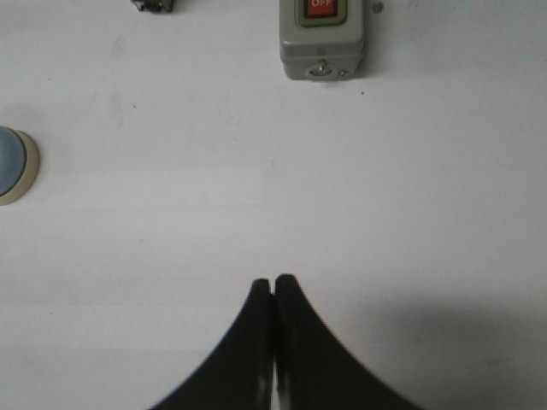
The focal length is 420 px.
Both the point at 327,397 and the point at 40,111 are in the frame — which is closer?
the point at 327,397

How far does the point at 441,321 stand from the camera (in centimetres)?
28.4

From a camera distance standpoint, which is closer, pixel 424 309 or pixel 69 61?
pixel 424 309

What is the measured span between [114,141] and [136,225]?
0.072 m

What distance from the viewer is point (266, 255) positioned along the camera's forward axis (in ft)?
1.010

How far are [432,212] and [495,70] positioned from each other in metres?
0.121

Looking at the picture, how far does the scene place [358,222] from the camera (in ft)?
1.003

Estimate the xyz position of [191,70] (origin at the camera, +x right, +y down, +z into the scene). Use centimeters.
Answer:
(-6.5, -10.2, 34.6)

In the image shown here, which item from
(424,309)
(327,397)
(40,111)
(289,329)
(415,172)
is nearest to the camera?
(327,397)

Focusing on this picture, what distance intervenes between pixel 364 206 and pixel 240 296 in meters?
0.111

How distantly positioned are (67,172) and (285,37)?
0.656ft

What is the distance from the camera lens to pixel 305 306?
0.094m

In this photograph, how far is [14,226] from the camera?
1.084ft

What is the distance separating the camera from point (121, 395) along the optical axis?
0.297 m

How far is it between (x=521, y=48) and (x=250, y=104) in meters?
0.211

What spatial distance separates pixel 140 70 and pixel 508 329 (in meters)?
0.333

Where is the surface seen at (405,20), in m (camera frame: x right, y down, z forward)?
(0.107, -0.139, 0.337)

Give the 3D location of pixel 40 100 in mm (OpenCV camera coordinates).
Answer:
(-192, -79, 353)

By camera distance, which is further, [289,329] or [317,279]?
[317,279]

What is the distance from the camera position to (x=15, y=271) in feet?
1.059

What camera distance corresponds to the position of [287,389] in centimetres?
7.8

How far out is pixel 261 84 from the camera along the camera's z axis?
338mm

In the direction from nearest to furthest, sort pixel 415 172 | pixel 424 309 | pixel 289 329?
1. pixel 289 329
2. pixel 424 309
3. pixel 415 172
